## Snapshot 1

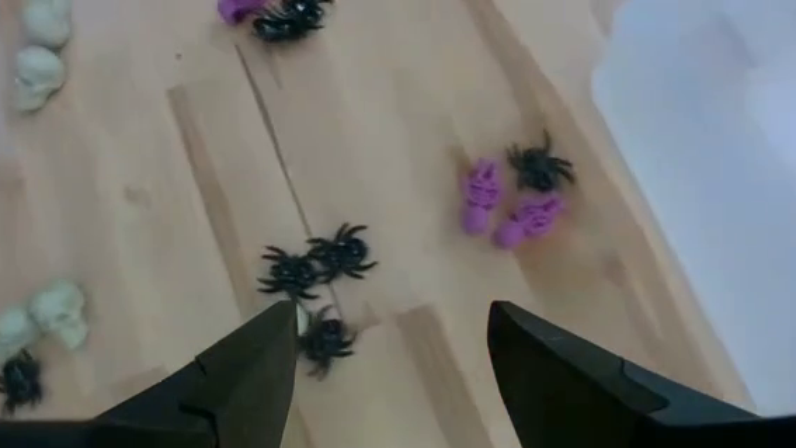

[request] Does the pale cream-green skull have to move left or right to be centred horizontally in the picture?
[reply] Right
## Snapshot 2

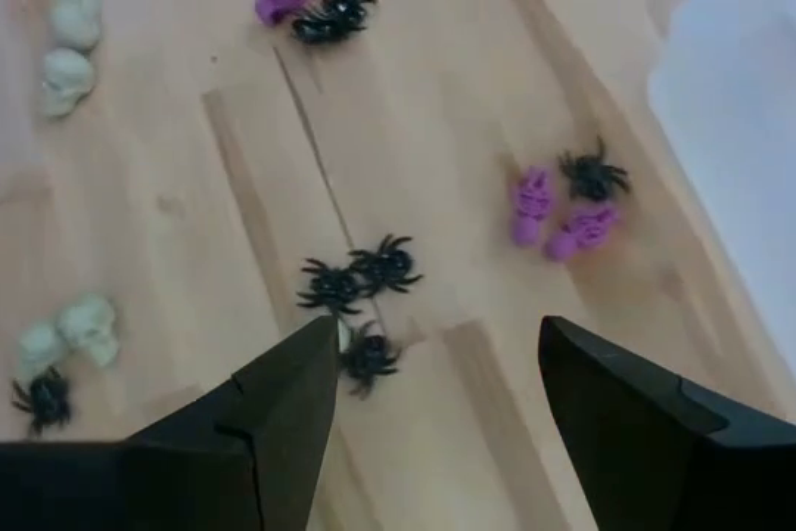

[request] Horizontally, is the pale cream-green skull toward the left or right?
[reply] Left
